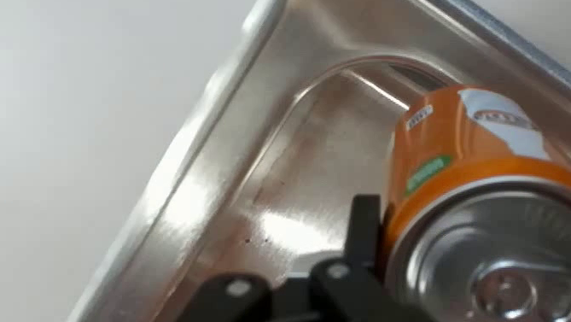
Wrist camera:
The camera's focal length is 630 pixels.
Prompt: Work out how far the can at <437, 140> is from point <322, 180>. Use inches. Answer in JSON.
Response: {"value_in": 5.0}

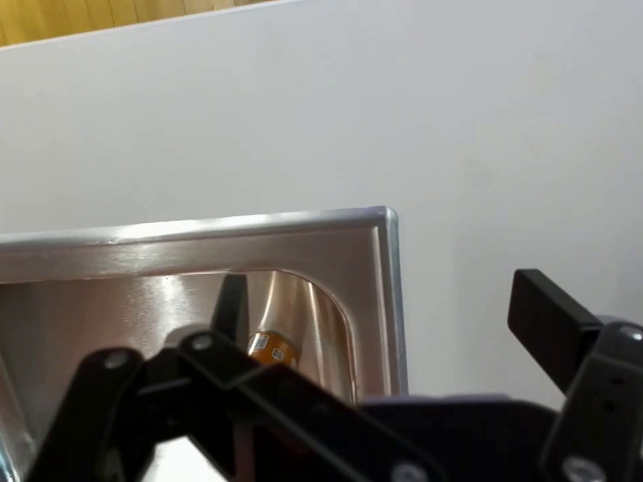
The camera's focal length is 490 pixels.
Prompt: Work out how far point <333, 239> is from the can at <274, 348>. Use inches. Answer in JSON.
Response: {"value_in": 3.2}

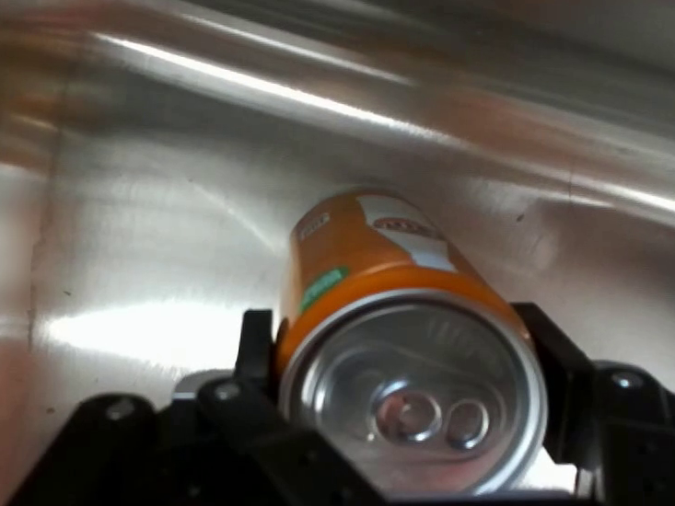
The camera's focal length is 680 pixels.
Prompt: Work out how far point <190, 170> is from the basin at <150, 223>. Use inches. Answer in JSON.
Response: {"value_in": 0.8}

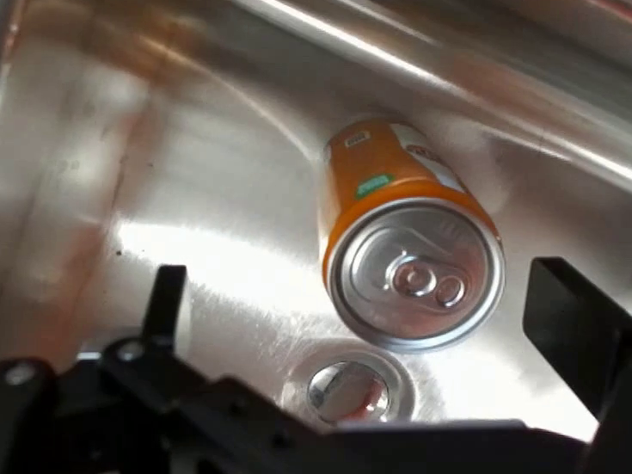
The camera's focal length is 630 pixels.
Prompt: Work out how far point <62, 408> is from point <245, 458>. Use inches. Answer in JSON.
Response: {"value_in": 1.7}

